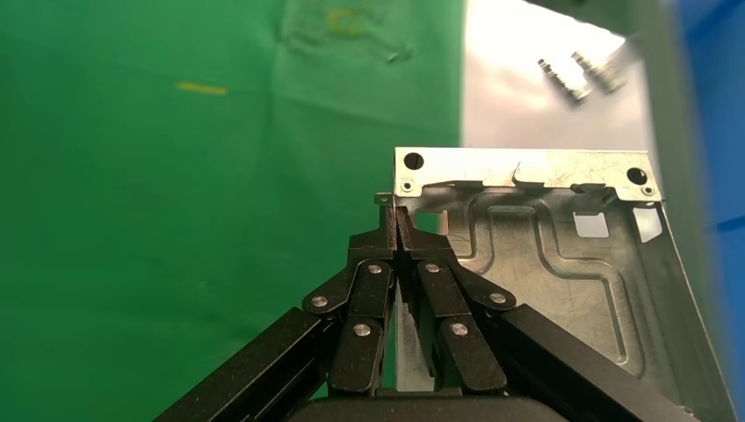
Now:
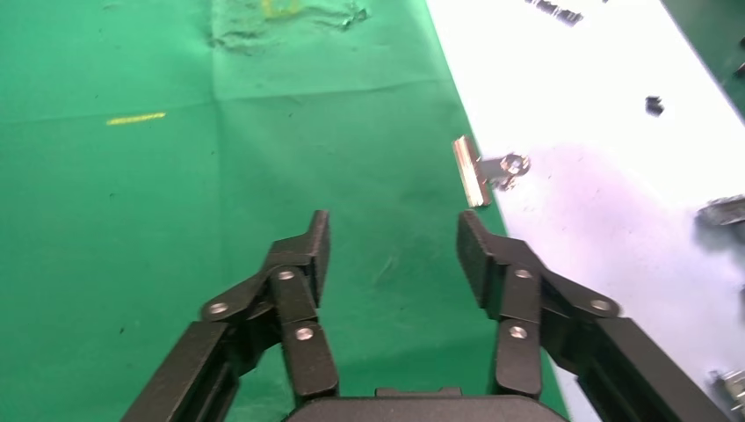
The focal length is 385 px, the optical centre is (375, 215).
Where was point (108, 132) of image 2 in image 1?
[176, 94]
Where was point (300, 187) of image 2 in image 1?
[318, 190]
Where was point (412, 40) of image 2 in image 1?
[440, 91]
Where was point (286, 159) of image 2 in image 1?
[313, 163]
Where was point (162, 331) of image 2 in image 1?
[189, 272]
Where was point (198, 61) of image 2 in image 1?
[263, 53]
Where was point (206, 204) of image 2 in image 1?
[243, 181]
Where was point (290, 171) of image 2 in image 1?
[314, 175]
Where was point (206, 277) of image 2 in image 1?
[230, 240]
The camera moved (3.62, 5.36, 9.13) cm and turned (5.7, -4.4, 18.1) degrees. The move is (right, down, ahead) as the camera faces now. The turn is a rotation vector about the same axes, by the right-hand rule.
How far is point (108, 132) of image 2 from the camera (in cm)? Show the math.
Match in image 1: (176, 94)
Lens distortion: small
Without the rotation = (176, 94) rotated by (-5.7, 4.4, -18.1) degrees = (195, 197)
Disparity in x = 195 - 108 = 87 px
Pixels from centre = 195 - 375 = -180 px
Depth = (focal length * move right - pixels from centre * move ahead) / disparity = (385 * 3.62 - (-180) * 9.13) / 87 = (1393.7 - (-1643.4)) / 87 = 3037.1 / 87 = 34.9 cm
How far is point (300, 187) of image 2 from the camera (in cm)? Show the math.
Match in image 1: (318, 190)
Lens distortion: small
Without the rotation = (318, 190) rotated by (-5.7, 4.4, -18.1) degrees = (349, 242)
Disparity in y = 242 - 187 = 55 px
Pixels from centre = 242 - 215 = 27 px
Depth = (focal length * move down - pixels from centre * move ahead) / disparity = (385 * 5.36 - 27 * 9.13) / 55 = (2063.6 - 246.51) / 55 = 1817.09 / 55 = 33.0 cm
